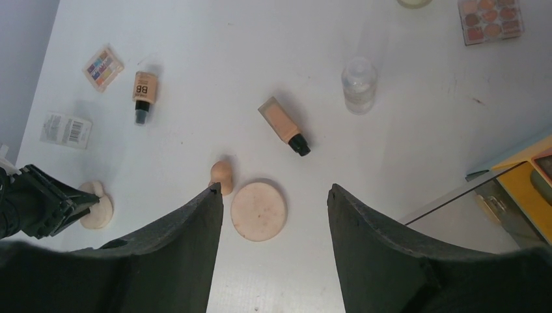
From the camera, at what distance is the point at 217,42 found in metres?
0.501

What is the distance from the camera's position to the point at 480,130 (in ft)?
1.201

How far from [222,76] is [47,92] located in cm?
41.8

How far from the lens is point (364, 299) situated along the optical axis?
0.089 metres

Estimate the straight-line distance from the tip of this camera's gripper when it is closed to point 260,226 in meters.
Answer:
0.283

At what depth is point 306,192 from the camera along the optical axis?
1.368 feet

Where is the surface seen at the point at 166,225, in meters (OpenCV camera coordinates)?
(-0.036, 0.022, 0.090)

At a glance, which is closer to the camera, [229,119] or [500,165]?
[500,165]

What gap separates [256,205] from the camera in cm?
42.4

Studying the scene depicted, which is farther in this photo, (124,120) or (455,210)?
(124,120)

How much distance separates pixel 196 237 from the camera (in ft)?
0.325

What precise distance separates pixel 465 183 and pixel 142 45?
600 mm

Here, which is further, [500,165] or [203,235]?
[500,165]

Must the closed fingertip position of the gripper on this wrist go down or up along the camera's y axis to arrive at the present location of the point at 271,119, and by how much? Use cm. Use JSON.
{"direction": "up", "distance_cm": 7.3}

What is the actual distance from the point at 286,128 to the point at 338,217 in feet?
0.962

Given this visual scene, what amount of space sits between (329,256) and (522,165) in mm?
245

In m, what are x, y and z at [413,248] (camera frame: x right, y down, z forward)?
(0.034, 0.023, 0.070)

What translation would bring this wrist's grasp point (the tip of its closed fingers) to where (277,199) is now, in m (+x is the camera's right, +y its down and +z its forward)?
(0.000, 0.046, 0.268)

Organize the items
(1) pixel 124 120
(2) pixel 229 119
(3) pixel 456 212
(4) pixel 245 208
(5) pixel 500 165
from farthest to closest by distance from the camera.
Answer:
(1) pixel 124 120 > (2) pixel 229 119 > (4) pixel 245 208 > (3) pixel 456 212 > (5) pixel 500 165

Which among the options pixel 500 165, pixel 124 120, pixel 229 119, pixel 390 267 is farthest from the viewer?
pixel 124 120

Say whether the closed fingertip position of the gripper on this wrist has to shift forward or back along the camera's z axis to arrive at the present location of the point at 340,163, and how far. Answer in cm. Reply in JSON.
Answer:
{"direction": "forward", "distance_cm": 26.0}

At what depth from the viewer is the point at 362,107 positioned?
379mm

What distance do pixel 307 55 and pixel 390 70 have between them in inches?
5.05

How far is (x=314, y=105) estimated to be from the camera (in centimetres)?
43.3

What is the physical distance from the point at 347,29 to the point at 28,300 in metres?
0.477

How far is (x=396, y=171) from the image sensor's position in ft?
1.269

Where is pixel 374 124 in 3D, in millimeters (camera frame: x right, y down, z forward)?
(139, -46, 405)
